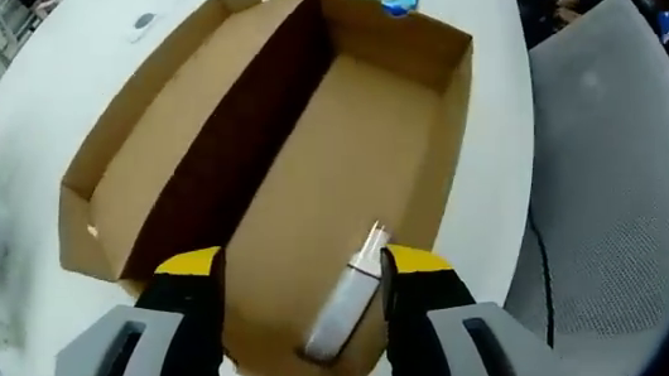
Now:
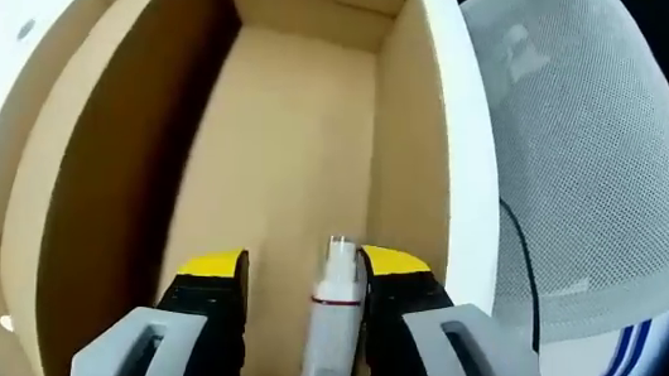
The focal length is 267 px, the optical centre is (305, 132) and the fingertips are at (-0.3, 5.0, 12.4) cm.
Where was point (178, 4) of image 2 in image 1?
[291, 36]
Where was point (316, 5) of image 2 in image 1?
[395, 46]
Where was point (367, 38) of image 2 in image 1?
[435, 80]
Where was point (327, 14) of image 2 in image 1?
[403, 56]
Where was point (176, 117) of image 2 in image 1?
[276, 119]
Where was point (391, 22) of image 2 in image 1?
[451, 71]
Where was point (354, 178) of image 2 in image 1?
[399, 189]
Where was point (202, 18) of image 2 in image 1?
[304, 46]
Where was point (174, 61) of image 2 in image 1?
[283, 77]
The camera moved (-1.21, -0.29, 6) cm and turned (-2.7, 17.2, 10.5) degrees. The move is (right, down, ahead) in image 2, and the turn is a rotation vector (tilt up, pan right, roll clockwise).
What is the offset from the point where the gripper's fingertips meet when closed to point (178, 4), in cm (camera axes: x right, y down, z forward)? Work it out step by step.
Same point in image 1: (291, 36)
Lens distortion: too large to triangulate
Estimated depth ≈ 13.7 cm
Right of the camera ≈ -7.8 cm
Down from the camera ≈ -7.8 cm
From the fingertips = (right, down, depth) - fingertips = (-7.8, -7.8, 13.7) - (-0.3, 5.0, 12.4) = (-7.5, -12.8, 1.3) cm
Between the fingers? no
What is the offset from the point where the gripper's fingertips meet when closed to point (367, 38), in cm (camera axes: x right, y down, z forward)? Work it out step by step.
Same point in image 1: (435, 80)
Lens distortion: too large to triangulate
Estimated depth ≈ 21.6 cm
Right of the camera ≈ 5.4 cm
Down from the camera ≈ -8.1 cm
From the fingertips = (right, down, depth) - fingertips = (5.4, -8.1, 21.6) - (-0.3, 5.0, 12.4) = (5.7, -13.1, 9.2) cm
Between the fingers? no
